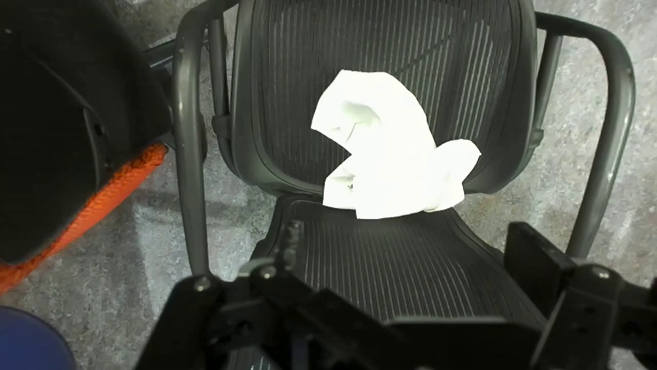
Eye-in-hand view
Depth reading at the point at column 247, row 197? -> about 1250mm
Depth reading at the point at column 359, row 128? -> about 669mm
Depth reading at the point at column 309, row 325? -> about 88mm
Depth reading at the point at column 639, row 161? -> about 1178mm
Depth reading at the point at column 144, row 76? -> about 610mm
